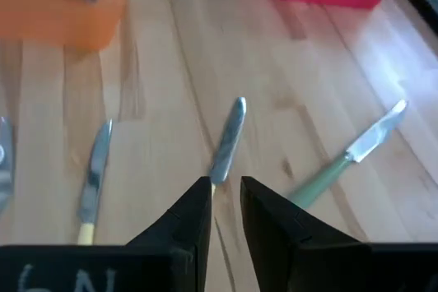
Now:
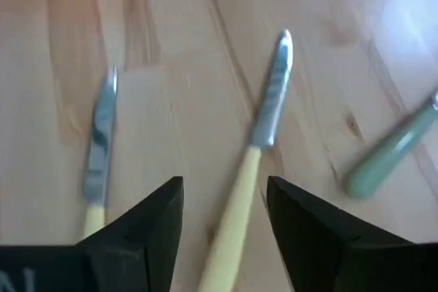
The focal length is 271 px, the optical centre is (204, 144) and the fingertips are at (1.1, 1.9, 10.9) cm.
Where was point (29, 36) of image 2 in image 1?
[48, 93]
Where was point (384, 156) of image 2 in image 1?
[310, 192]
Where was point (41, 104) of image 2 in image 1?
[52, 146]
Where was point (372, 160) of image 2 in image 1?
[302, 194]
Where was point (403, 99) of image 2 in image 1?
[326, 150]
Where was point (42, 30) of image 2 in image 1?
[58, 88]
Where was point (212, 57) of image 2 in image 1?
[184, 114]
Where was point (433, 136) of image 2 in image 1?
[346, 177]
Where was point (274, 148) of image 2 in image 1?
[226, 184]
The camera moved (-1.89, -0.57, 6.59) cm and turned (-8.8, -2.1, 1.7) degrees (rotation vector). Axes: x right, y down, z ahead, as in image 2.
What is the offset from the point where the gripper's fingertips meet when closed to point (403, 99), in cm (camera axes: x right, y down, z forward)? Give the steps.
In image 1: (326, 150)
Lens distortion: small
With the camera's turn undone = (326, 150) rotated by (8.8, 2.1, -1.7) degrees = (339, 104)
Disparity in x = 339 − 403 = -64 px
Pixels from centre = 339 − 204 = 135 px
Depth = (focal length × move right − pixels from centre × move ahead) ÷ disparity = (271 × (-1.89) − 135 × 6.59) ÷ (-64) = (-512.19 − 889.65) ÷ (-64) = -1401.84 ÷ (-64) = 21.9 cm
Right of the camera ≈ 16.4 cm
Down from the camera ≈ -3.7 cm
Offset = (right, down, depth) − fingertips = (16.4, -3.7, 21.9) − (1.1, 1.9, 10.9) = (15.3, -5.6, 11.0) cm
Would closing now pinch that exact spot? no
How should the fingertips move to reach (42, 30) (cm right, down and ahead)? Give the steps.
In image 1: (58, 88)
Lens distortion: small
With the camera's turn undone = (58, 88) rotated by (8.8, 2.1, -1.7) degrees = (62, 49)
Disparity in x = 62 − 42 = 20 px
Pixels from centre = 62 − 204 = -142 px
Depth = (focal length × move right − pixels from centre × move ahead) ÷ disparity = (271 × (-1.89) − (-142) × 6.59) ÷ 20 = (-512.19 − (-935.78)) ÷ 20 = 423.59 ÷ 20 = 21.2 cm
Right of the camera ≈ -12.9 cm
Down from the camera ≈ -9.1 cm
Offset = (right, down, depth) − fingertips = (-12.9, -9.1, 21.2) − (1.1, 1.9, 10.9) = (-14.0, -11.0, 10.3) cm
Would closing now pinch that exact spot? no
